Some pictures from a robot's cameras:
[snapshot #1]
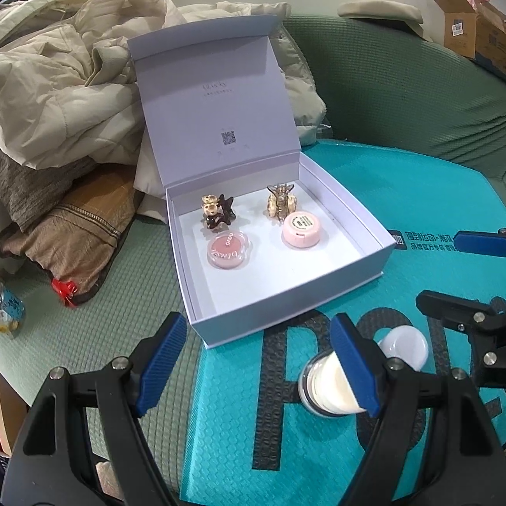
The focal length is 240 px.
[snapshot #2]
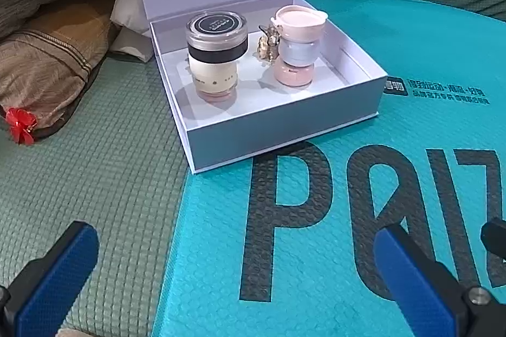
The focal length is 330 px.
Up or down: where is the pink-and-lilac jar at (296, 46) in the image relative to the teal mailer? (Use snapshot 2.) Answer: Up.
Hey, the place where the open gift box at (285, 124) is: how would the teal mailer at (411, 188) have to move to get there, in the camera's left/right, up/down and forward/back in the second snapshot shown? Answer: Left: 5.1 inches, then up: 2.6 inches, then forward: 0.6 inches.
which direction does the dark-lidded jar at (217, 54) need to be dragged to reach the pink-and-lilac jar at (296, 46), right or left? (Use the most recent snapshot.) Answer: Right.
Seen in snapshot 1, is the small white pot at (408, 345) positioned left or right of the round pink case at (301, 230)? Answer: Right.
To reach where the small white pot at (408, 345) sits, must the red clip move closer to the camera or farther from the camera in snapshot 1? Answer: Closer.
